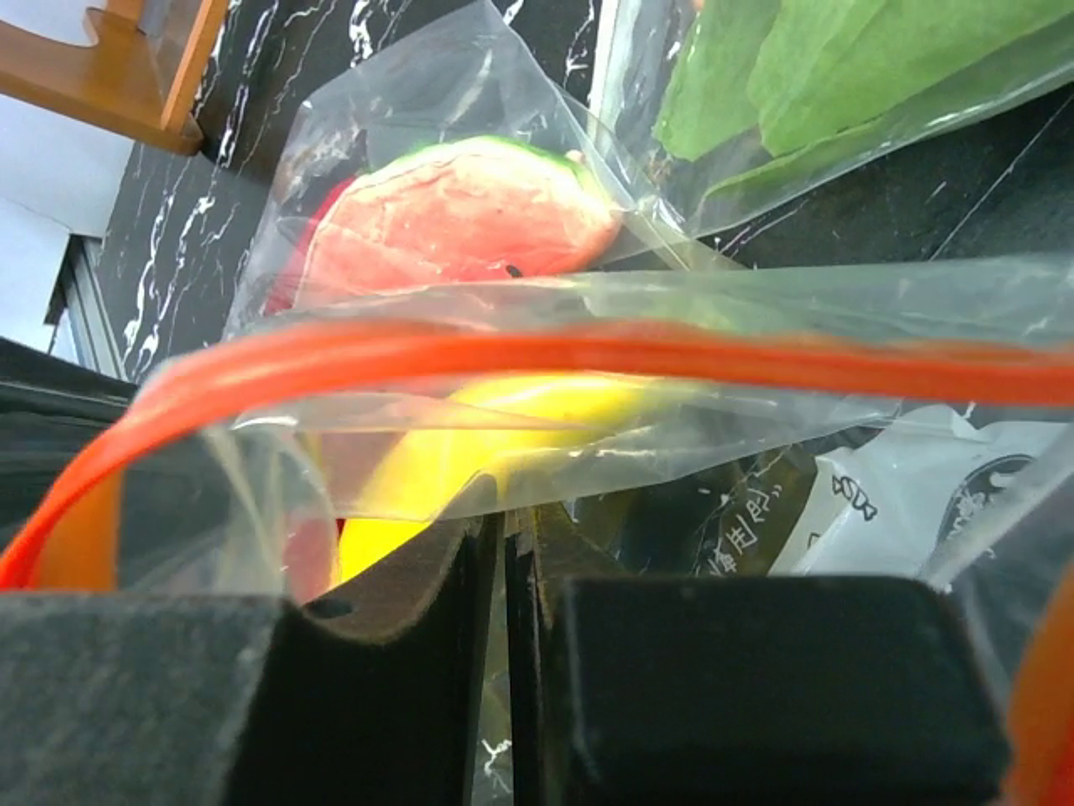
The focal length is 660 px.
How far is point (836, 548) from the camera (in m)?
0.136
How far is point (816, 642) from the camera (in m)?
0.032
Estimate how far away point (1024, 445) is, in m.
0.116
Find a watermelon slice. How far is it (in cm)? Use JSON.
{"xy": [479, 209], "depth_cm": 15.9}
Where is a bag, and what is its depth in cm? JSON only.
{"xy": [588, 407], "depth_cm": 14.4}
